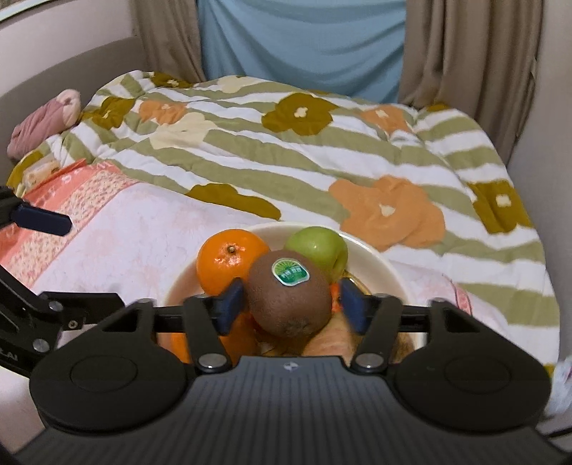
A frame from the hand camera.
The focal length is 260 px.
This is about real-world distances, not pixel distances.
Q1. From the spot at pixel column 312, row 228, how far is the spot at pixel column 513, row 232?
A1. Approx. 57.6 cm

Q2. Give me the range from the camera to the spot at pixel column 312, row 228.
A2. Approx. 21.7 cm

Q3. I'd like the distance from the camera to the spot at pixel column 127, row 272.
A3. Approx. 24.1 cm

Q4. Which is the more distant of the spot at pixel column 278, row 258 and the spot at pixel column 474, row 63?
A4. The spot at pixel column 474, row 63

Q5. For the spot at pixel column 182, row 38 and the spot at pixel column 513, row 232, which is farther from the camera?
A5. The spot at pixel column 182, row 38

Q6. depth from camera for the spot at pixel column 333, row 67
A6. Approx. 121.2 cm

